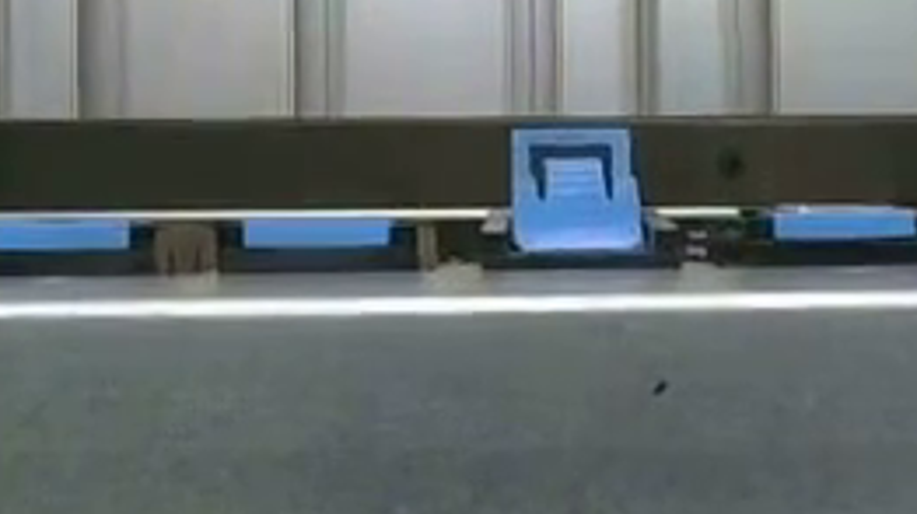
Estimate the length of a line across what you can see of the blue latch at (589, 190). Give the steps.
True span: about 1.1 cm
Endpoints: (512, 190), (638, 190)
Apparent span = 638 - 512 = 126 px
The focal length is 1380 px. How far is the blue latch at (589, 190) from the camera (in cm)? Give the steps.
Depth = focal length * true span / apparent span = 1380 * 1.1 / 126 = 12.0 cm
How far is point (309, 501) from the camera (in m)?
0.084
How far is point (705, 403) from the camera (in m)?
0.085
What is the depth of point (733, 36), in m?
0.257
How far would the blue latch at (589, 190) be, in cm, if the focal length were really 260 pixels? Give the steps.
Depth = focal length * true span / apparent span = 260 * 1.1 / 126 = 2.3 cm
